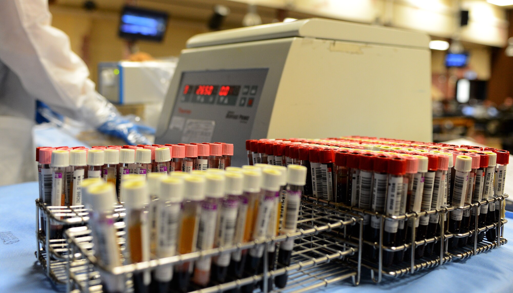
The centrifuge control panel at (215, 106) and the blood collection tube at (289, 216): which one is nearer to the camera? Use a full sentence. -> Looking at the centrifuge control panel at (215, 106) and the blood collection tube at (289, 216), the camera sits closer to the blood collection tube.
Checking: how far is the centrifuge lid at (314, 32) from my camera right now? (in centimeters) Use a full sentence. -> The z-distance from the camera to the centrifuge lid at (314, 32) is 77.4 centimeters.
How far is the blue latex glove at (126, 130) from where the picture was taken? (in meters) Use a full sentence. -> Measured from the camera, the blue latex glove at (126, 130) is 1.119 meters away.
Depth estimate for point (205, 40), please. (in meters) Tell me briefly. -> Point (205, 40) appears at a camera distance of 0.936 meters.
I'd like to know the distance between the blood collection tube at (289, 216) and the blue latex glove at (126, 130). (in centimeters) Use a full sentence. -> In the real scene, the blood collection tube at (289, 216) and the blue latex glove at (126, 130) are separated by 69.0 centimeters, point to point.
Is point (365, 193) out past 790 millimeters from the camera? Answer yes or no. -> no
